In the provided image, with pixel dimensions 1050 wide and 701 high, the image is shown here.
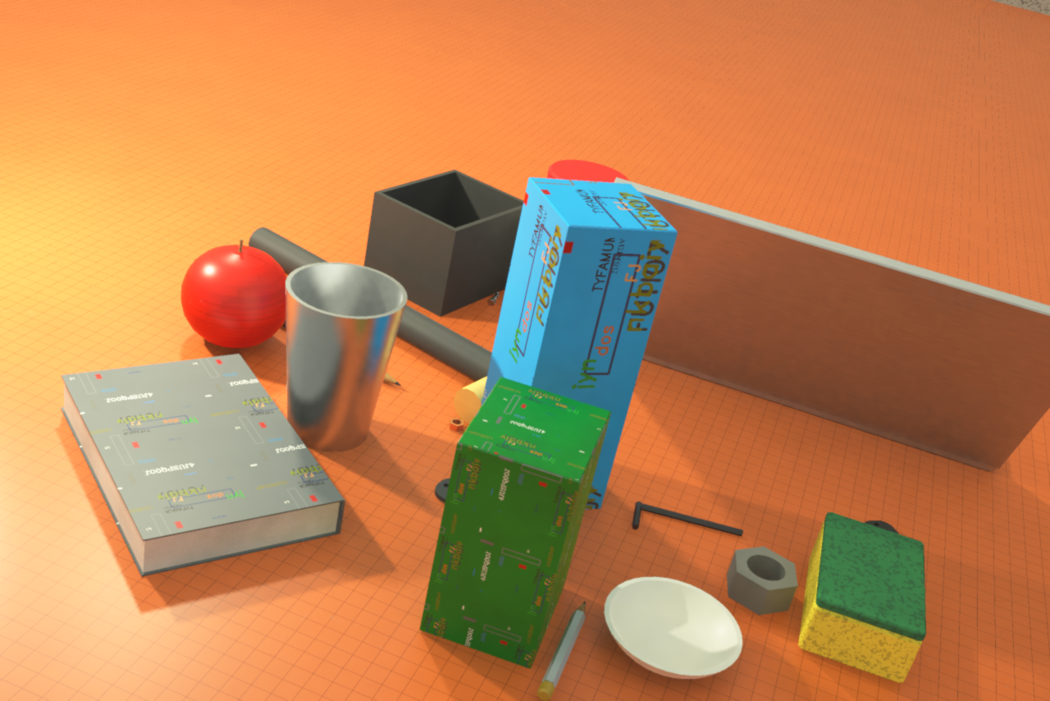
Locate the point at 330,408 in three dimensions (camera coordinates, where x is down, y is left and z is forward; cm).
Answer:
(3.8, 12.7, 76.9)

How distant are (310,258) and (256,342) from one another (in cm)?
13.6

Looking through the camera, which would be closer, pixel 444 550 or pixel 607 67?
pixel 444 550

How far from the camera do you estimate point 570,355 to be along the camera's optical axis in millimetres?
719

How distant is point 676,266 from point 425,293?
0.231 meters

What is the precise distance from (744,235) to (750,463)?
179mm

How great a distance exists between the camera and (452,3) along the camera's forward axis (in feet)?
6.524

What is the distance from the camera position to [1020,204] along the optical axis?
161.1cm

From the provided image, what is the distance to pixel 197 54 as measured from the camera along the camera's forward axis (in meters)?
1.479

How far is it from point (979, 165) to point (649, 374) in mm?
1002

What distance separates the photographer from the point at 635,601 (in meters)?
0.702

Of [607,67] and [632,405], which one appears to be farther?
[607,67]

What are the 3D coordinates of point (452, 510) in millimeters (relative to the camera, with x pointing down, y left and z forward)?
(83, 38, 617)

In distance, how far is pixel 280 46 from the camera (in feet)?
5.182

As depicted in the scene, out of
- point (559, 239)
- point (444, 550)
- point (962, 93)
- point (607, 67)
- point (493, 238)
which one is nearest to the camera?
point (444, 550)

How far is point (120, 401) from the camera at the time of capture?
748 millimetres

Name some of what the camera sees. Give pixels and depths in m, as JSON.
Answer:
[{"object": "book", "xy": [197, 462], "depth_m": 0.709}, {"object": "cup", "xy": [338, 350], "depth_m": 0.743}]

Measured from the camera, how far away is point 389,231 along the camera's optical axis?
39.21 inches
